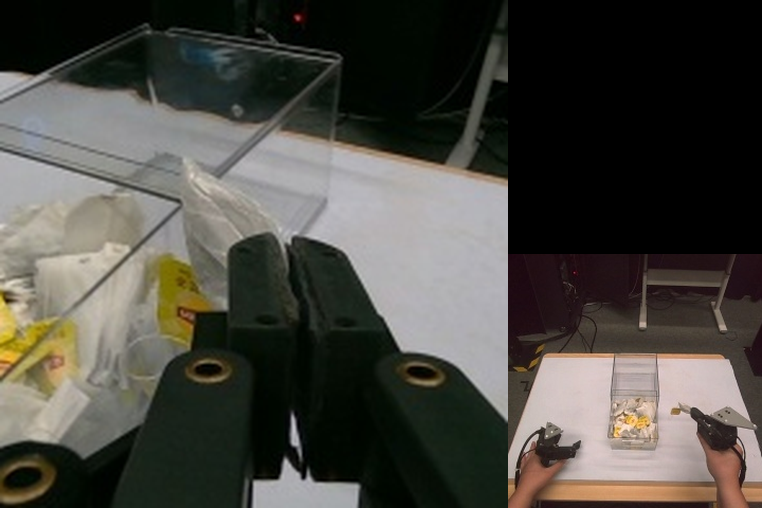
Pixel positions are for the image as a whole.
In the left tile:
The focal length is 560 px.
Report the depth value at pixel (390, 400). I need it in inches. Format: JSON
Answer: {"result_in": 2.7}
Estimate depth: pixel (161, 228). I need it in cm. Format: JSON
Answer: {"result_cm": 22.5}
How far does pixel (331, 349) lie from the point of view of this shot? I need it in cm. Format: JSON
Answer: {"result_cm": 7.8}
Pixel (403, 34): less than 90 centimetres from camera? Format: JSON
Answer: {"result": false}
